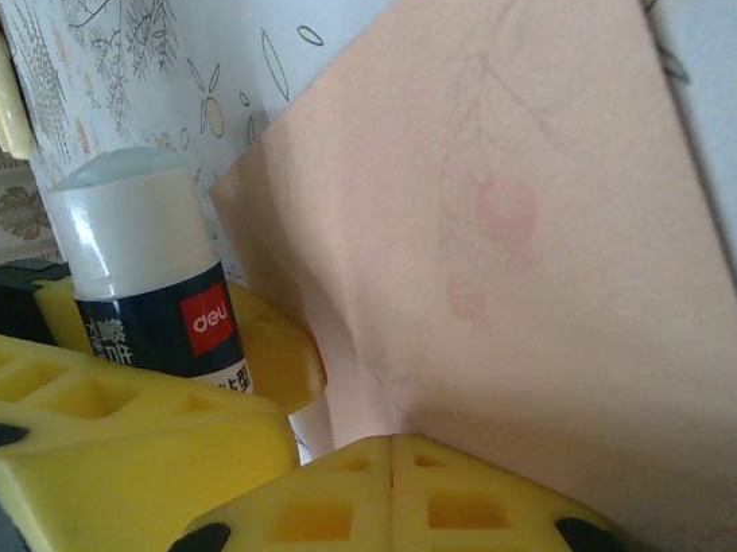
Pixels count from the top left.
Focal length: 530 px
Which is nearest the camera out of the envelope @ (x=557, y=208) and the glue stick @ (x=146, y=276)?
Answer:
envelope
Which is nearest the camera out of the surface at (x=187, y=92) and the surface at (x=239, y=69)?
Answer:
surface at (x=239, y=69)
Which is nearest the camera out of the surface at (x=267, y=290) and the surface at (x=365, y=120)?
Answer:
surface at (x=365, y=120)
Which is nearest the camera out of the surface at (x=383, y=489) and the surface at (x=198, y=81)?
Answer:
surface at (x=383, y=489)
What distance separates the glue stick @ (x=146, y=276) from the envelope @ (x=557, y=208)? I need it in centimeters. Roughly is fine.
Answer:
6
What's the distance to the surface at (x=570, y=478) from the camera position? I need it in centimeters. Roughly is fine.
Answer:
7
